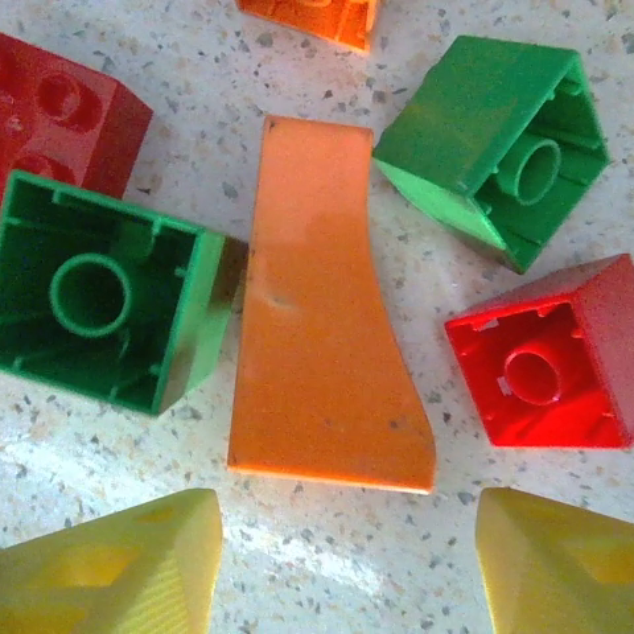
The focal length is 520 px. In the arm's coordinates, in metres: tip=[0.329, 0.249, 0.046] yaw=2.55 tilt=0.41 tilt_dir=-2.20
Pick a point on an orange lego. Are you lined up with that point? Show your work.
Orange lego: pixel (328, 408)
Where the gripper would land: (345, 457)
Gap right in the picture ≈ -0.003 m
Gap up in the picture ≈ 0.019 m
Picture right, in the arm's axes = (cos(yaw), sin(yaw)) = (cos(2.55), sin(2.55)) = (-0.830, 0.558)
Picture up, in the arm's axes = (-sin(yaw), cos(yaw)) = (-0.558, -0.830)
Move = gap right * picture right + gap up * picture up = -0.003 * (-0.830, 0.558) + 0.019 * (-0.558, -0.830) = (-0.008, -0.017) m
Goal = tip + move = (0.329, 0.249) + (-0.008, -0.017) = (0.321, 0.232) m
Distance to move = sqrt((-0.008)^2 + (-0.017)^2) = 0.019 m
Lined up (within 0.02 m)? 0.019 < 0.02, so yes
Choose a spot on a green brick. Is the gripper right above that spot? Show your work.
Green brick: pixel (494, 148)
Where the gripper would land: (345, 457)
Gap right in the picture ≈ 0.026 m
Gap up in the picture ≈ 0.065 m
Picture right, in the arm's axes = (cos(yaw), sin(yaw)) = (cos(2.55), sin(2.55)) = (-0.830, 0.558)
Picture up, in the arm's axes = (-sin(yaw), cos(yaw)) = (-0.558, -0.830)
Move = gap right * picture right + gap up * picture up = 0.026 * (-0.830, 0.558) + 0.065 * (-0.558, -0.830) = (-0.058, -0.039) m
Goal = tip + move = (0.329, 0.249) + (-0.058, -0.039) = (0.271, 0.210) m
Distance to move = sqrt((-0.058)^2 + (-0.039)^2) = 0.070 m
Lined up (within 0.02 m)? 0.070 >= 0.02, so no
